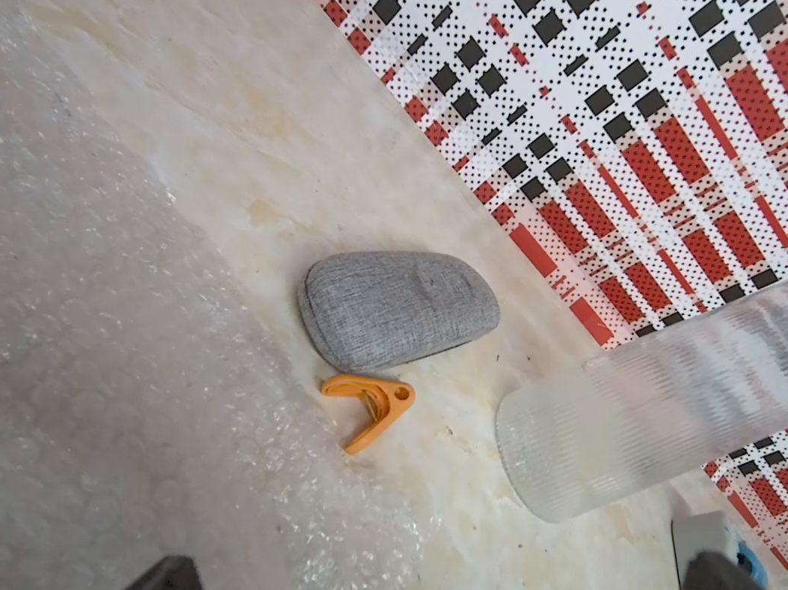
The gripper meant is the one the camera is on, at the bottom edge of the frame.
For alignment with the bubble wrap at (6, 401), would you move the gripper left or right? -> Should be left.
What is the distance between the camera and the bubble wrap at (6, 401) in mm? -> The bubble wrap at (6, 401) sits about 154mm away.
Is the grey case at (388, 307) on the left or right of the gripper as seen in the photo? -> Easy: left.
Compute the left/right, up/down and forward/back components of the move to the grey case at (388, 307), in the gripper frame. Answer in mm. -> It's 25mm to the left, 34mm down and 165mm forward.
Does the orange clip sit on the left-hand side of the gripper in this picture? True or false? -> True.
